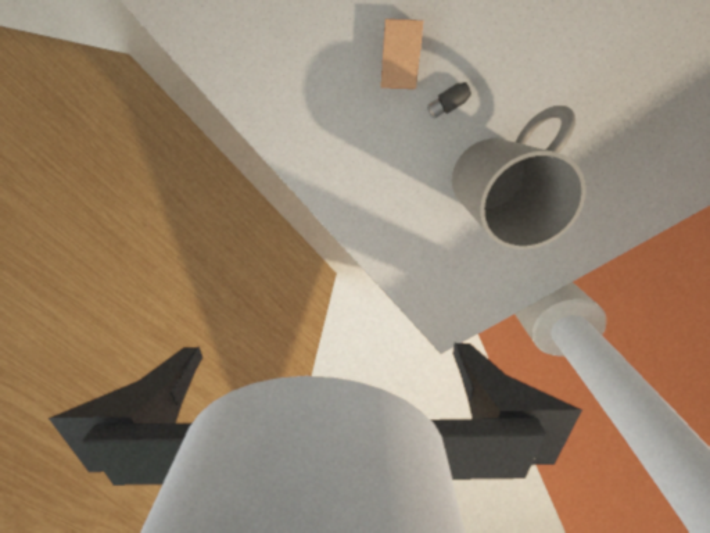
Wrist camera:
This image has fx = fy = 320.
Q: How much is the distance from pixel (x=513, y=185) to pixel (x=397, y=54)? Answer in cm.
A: 18.3 centimeters
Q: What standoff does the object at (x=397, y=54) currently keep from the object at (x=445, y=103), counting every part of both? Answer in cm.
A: 1.9 centimeters
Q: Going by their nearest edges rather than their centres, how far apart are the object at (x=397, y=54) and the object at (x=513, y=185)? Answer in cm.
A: 8.3 centimeters
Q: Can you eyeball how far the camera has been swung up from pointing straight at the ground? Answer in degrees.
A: 26°
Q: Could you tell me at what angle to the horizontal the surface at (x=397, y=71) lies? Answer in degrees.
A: 0°
